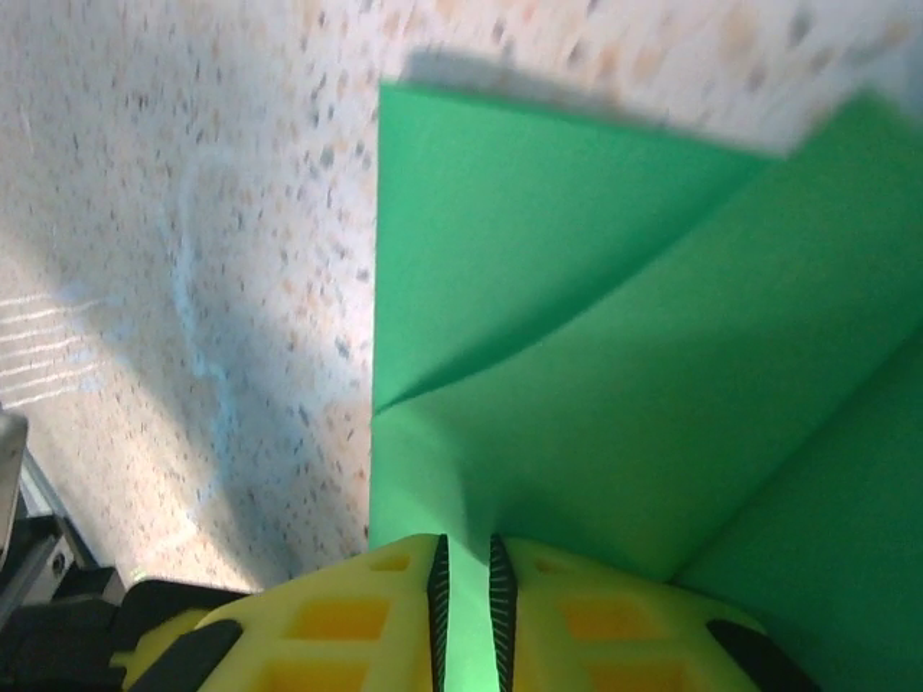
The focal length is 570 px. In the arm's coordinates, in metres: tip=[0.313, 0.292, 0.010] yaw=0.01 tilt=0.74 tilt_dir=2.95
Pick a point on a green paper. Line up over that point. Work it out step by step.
Green paper: at (620, 310)
Where the gripper would land: (482, 553)
Error right in the image ≈ 0.023 m
Error up in the image ≈ 0.047 m
Image right, in the arm's axes = (cos(yaw), sin(yaw)) = (cos(0.01), sin(0.01)) = (1.000, 0.010)
Image up, in the arm's axes = (-sin(yaw), cos(yaw)) = (-0.010, 1.000)
Move = error right × image right + error up × image up = 0.023 × (1.000, 0.010) + 0.047 × (-0.010, 1.000) = (0.023, 0.047) m
New position = tip + move = (0.313, 0.292) + (0.023, 0.047) = (0.336, 0.339) m
Distance to move = √(0.023² + 0.047²) = 0.052 m
Lined up before moving (within 0.02 m)? 0.052 ≥ 0.02, so no
